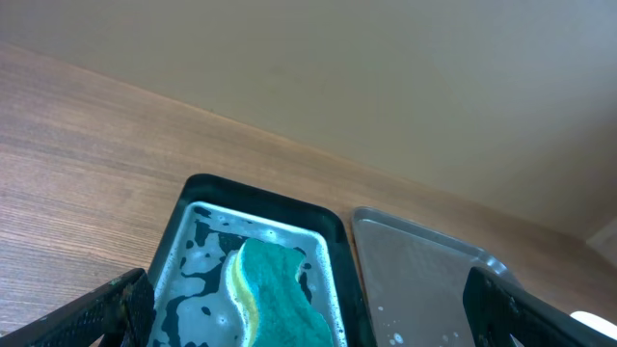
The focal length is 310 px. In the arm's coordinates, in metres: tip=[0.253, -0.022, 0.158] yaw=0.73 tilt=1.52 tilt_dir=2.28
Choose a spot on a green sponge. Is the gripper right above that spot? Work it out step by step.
Green sponge: pixel (285, 323)
Going straight down, the gripper lands: below the picture
Offset right in the picture ~ 0.044 m
Offset up in the picture ~ 0.092 m
Picture right, in the arm's axes = (cos(yaw), sin(yaw)) = (cos(0.73), sin(0.73)) = (0.745, 0.667)
Picture up, in the arm's axes = (-sin(yaw), cos(yaw)) = (-0.667, 0.745)
Move = offset right * picture right + offset up * picture up = 0.044 * (0.745, 0.667) + 0.092 * (-0.667, 0.745) = (-0.029, 0.098) m
Goal = tip + move = (0.253, -0.022) + (-0.029, 0.098) = (0.224, 0.076) m
Distance to move = sqrt((-0.029)**2 + 0.098**2) = 0.102 m
Lined up (within 0.02 m)? 0.102 >= 0.02, so no
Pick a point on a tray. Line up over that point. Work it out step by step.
Tray: pixel (416, 261)
Going straight down, the gripper lands: below the picture
Offset right in the picture ~ 0.244 m
Offset up in the picture ~ 0.264 m
Picture right, in the arm's axes = (cos(yaw), sin(yaw)) = (cos(0.73), sin(0.73)) = (0.745, 0.667)
Picture up, in the arm's axes = (-sin(yaw), cos(yaw)) = (-0.667, 0.745)
Move = offset right * picture right + offset up * picture up = 0.244 * (0.745, 0.667) + 0.264 * (-0.667, 0.745) = (0.006, 0.359) m
Goal = tip + move = (0.253, -0.022) + (0.006, 0.359) = (0.259, 0.337) m
Distance to move = sqrt(0.006**2 + 0.359**2) = 0.359 m
Lined up before the move (within 0.02 m)? 0.359 >= 0.02, so no
